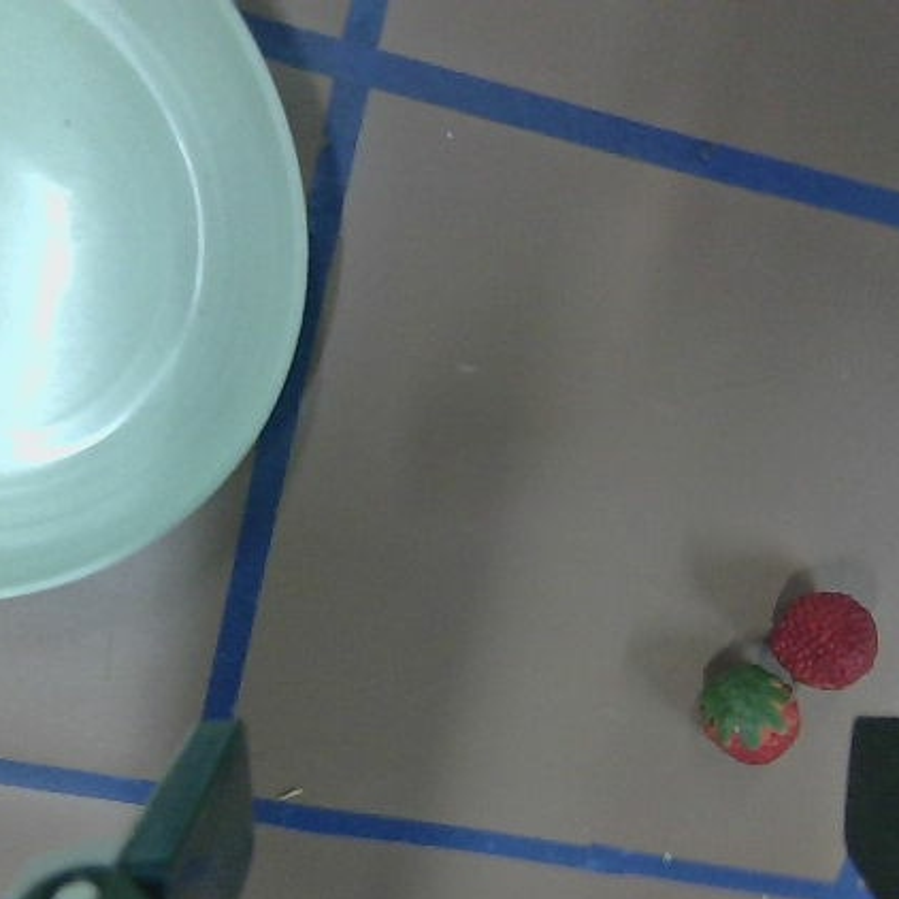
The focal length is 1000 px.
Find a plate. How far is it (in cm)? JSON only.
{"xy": [41, 207], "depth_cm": 25.9}
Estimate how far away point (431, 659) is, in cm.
32.1
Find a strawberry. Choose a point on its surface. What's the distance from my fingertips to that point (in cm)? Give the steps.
Where the fingertips would meet: pixel (544, 749), depth: about 15.9 cm
Strawberry: pixel (750, 714), depth: about 31.0 cm
Forward = object depth - fingertip depth = 31.0 - 15.9 = 15.1 cm
Right of the fingertips: about 7.5 cm
Down from the fingertips: about 2.6 cm
Distance = sqrt(forward^2 + right^2 + down^2) = sqrt(15.1^2 + 7.5^2 + 2.6^2) = 17.1 cm
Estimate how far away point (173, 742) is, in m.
0.322
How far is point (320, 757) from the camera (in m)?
0.329
